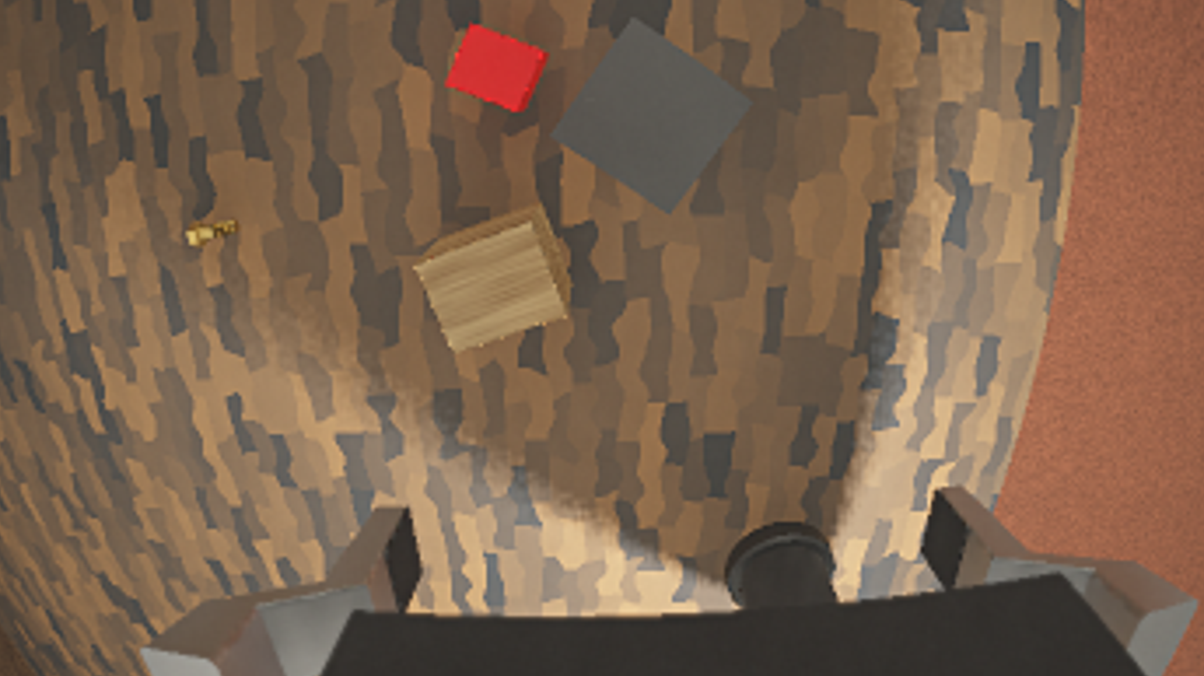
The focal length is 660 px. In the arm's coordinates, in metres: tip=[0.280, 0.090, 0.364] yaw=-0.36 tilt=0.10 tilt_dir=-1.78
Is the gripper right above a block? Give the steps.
Block: at (495, 278)
Spot straight below the gripper: (624, 208)
Gap right in the image ≈ -0.071 m
Gap up in the image ≈ -0.024 m
Image right, in the arm's axes = (cos(yaw), sin(yaw)) = (cos(-0.36), sin(-0.36)) = (0.936, -0.352)
Image up, in the arm's axes = (-sin(yaw), cos(yaw)) = (0.352, 0.936)
Move = gap right * image right + gap up * image up = -0.071 * (0.936, -0.352) + (-0.024) * (0.352, 0.936) = (-0.075, 0.003) m
Goal = tip + move = (0.280, 0.090) + (-0.075, 0.003) = (0.205, 0.093) m
Length of the move = sqrt((-0.075)^2 + 0.003^2) = 0.075 m
Lined up (within 0.02 m)? 0.075 >= 0.02, so no
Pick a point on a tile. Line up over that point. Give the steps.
Tile: at (652, 117)
Spot straight below the gripper: (624, 208)
Gap right in the image ≈ 0.018 m
Gap up in the image ≈ 0.055 m
Image right, in the arm's axes = (cos(yaw), sin(yaw)) = (cos(-0.36), sin(-0.36)) = (0.936, -0.352)
Image up, in the arm's axes = (-sin(yaw), cos(yaw)) = (0.352, 0.936)
Move = gap right * image right + gap up * image up = 0.018 * (0.936, -0.352) + 0.055 * (0.352, 0.936) = (0.036, 0.045) m
Goal = tip + move = (0.280, 0.090) + (0.036, 0.045) = (0.316, 0.135) m
Length of the move = sqrt(0.036^2 + 0.045^2) = 0.058 m
Lined up before moving (within 0.02 m)? 0.058 >= 0.02, so no
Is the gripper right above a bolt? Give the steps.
Bolt: at (211, 232)
Spot straight below the gripper: (624, 208)
Gap right in the image ≈ -0.271 m
Gap up in the image ≈ 0.010 m (measured in the arm's xy plane; from this camera angle, the point appears below the landing spot)
Image right, in the arm's axes = (cos(yaw), sin(yaw)) = (cos(-0.36), sin(-0.36)) = (0.936, -0.352)
Image up, in the arm's axes = (-sin(yaw), cos(yaw)) = (0.352, 0.936)
Move = gap right * image right + gap up * image up = -0.271 * (0.936, -0.352) + 0.010 * (0.352, 0.936) = (-0.250, 0.105) m
Goal = tip + move = (0.280, 0.090) + (-0.250, 0.105) = (0.030, 0.195) m
Length of the move = sqrt((-0.250)^2 + 0.105^2) = 0.271 m
Lined up (within 0.02 m)? 0.271 >= 0.02, so no
